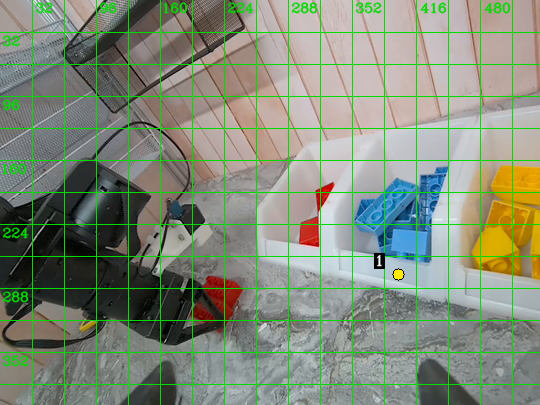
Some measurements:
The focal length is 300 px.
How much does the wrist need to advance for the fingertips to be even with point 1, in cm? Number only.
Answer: 15.6
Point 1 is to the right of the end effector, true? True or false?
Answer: True.
